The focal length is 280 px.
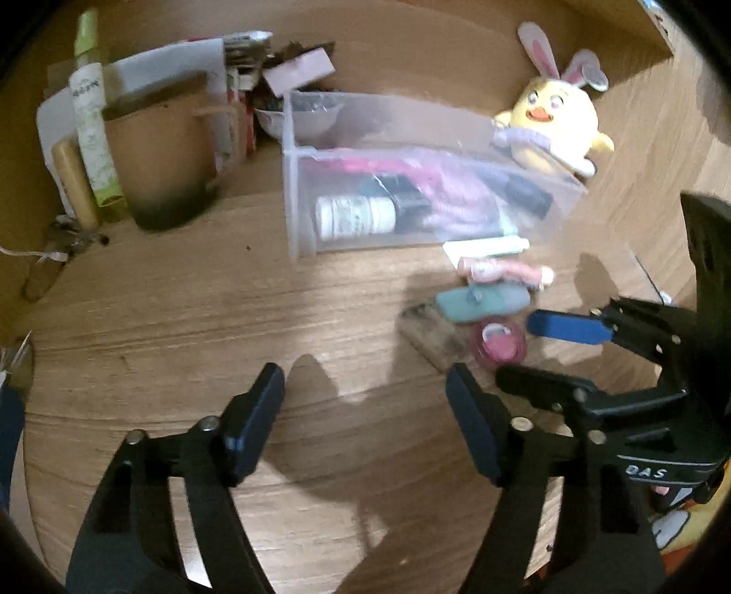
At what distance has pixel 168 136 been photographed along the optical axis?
0.129 meters

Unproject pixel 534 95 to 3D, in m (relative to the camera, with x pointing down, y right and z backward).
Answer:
(-0.308, 0.260, -0.289)

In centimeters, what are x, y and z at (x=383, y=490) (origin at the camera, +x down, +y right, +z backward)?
(8.6, 0.8, -10.3)

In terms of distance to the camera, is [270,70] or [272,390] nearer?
[272,390]

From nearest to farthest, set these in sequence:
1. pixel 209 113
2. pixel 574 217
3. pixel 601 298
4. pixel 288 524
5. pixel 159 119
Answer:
pixel 288 524
pixel 159 119
pixel 209 113
pixel 601 298
pixel 574 217

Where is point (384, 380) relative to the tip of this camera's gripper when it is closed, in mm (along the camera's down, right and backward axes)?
(8, 10, -7)

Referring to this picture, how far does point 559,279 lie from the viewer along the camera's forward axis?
0.211 m

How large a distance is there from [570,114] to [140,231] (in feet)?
1.756

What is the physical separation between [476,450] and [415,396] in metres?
0.060

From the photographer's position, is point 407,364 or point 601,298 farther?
point 601,298

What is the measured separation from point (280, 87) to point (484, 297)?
0.281m

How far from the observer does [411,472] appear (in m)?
0.110

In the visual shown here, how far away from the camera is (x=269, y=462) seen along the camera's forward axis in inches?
4.11

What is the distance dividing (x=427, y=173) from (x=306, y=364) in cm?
12.5

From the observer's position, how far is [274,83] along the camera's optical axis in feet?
0.723

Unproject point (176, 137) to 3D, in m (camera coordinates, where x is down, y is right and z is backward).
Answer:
(-0.107, -0.127, -0.135)

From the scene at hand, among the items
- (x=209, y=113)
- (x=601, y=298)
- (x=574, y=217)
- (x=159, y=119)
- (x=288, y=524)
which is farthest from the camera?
(x=574, y=217)

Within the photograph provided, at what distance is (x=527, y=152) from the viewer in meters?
0.243

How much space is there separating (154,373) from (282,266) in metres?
0.105

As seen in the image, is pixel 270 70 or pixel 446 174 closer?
pixel 446 174

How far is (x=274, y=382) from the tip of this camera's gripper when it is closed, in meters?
0.046

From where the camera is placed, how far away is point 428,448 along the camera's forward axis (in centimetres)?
11.7

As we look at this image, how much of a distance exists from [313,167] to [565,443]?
15.5 centimetres

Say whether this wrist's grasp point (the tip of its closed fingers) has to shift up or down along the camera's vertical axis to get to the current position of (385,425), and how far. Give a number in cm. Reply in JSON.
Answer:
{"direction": "down", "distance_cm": 2.6}

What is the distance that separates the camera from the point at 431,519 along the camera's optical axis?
95 mm

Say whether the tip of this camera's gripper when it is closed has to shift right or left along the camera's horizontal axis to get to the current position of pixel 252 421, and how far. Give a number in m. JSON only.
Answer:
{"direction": "left", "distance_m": 0.034}

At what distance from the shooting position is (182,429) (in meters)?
0.104
